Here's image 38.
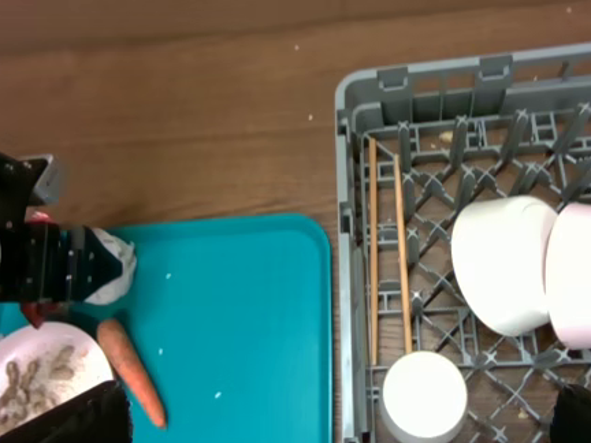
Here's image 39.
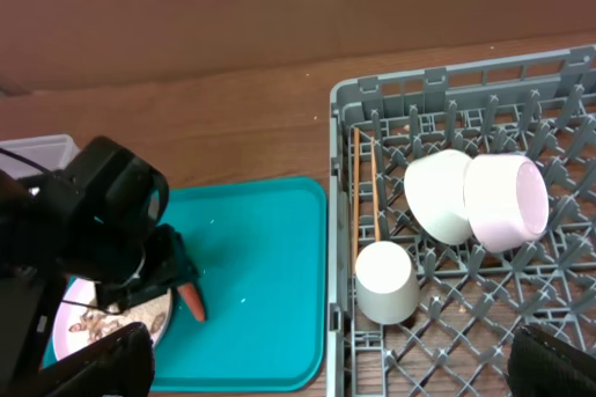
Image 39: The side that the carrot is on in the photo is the left.
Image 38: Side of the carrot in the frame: left.
